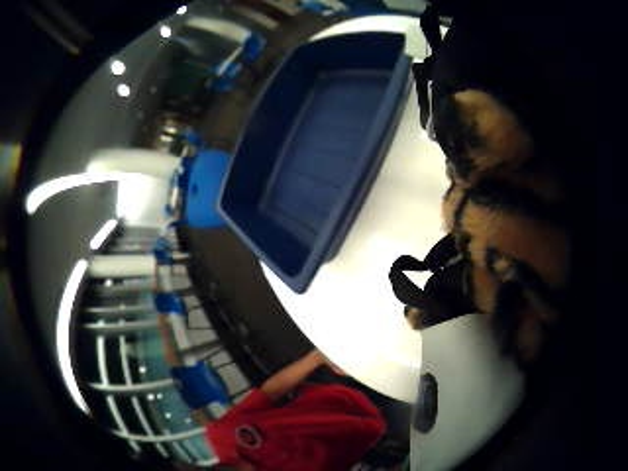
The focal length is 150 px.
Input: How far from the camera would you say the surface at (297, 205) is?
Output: Around 10.5 inches.
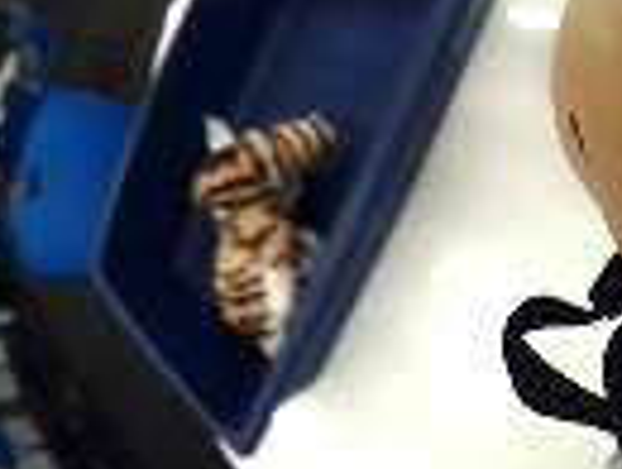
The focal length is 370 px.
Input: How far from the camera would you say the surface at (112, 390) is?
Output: Around 66.2 inches.
